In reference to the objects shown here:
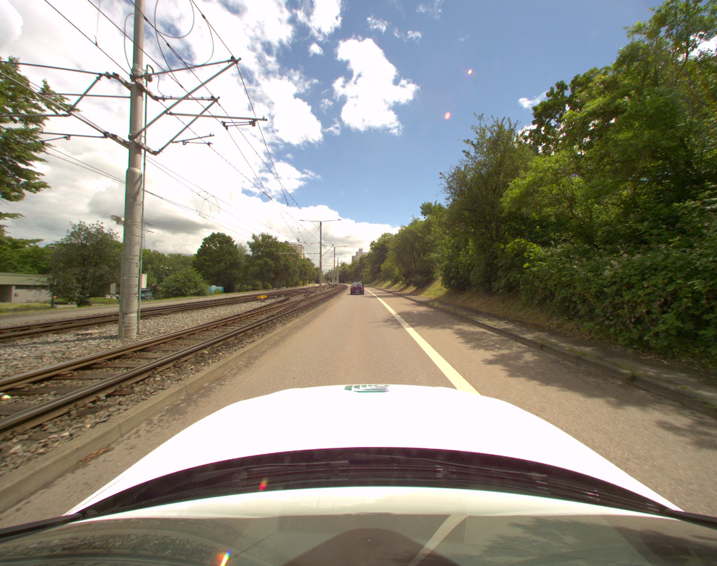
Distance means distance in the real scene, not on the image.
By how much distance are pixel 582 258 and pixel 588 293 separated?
113 centimetres

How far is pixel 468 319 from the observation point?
10.1m

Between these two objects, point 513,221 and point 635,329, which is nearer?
point 635,329

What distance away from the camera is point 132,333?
780 centimetres

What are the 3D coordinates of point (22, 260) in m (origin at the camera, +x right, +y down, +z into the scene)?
(-82.71, -5.46, 69.13)

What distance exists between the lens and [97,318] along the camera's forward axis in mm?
11184

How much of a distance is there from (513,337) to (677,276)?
3202 millimetres

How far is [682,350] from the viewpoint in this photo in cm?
454

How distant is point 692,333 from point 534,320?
4185mm

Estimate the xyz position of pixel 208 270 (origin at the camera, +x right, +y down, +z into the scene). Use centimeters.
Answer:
(-3489, -294, 6460)

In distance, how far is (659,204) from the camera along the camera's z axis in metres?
6.58

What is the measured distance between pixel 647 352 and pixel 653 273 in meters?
1.46

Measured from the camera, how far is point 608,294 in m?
5.86

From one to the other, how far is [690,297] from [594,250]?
155 inches

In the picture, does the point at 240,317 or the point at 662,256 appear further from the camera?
the point at 240,317

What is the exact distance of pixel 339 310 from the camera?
1523 cm

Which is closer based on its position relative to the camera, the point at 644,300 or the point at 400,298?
the point at 644,300

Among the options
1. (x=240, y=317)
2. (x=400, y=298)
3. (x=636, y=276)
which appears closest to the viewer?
(x=636, y=276)

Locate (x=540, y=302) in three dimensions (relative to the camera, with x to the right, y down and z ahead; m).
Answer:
(6.41, 0.68, 9.60)

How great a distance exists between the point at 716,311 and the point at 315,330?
8509mm

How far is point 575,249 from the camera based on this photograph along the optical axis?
8.17 m

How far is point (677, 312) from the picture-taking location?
15.0 ft

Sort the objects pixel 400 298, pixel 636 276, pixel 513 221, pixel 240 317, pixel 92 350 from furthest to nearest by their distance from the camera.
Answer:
pixel 400 298, pixel 513 221, pixel 240 317, pixel 92 350, pixel 636 276
